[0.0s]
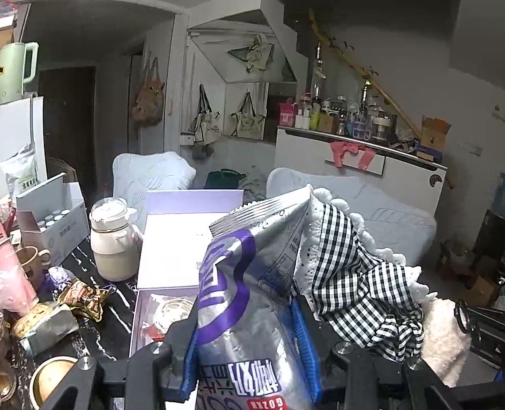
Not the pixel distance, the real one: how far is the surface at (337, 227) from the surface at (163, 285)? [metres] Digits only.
0.335
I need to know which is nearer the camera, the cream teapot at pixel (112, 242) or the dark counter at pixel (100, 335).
dark counter
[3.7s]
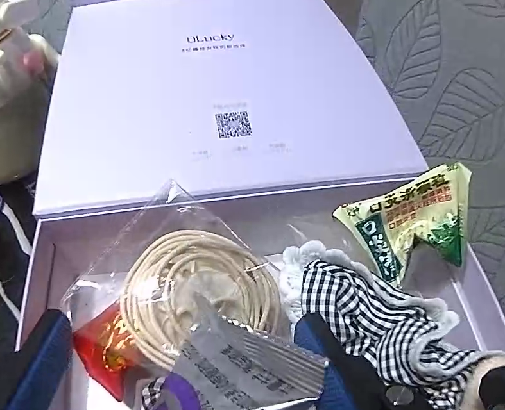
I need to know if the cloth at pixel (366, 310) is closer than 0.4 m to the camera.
yes
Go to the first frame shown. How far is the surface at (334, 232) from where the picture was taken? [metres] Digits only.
0.112
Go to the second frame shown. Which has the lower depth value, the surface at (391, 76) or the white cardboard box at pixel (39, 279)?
white cardboard box at pixel (39, 279)
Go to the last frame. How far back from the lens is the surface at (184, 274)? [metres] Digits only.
0.165
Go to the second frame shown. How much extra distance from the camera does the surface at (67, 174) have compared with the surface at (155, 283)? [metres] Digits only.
0.035
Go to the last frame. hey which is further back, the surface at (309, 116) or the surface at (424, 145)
surface at (424, 145)
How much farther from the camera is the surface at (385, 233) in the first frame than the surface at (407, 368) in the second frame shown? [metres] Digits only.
0.389
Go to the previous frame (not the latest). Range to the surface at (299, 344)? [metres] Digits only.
0.082
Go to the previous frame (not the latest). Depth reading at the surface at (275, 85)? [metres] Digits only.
2.499
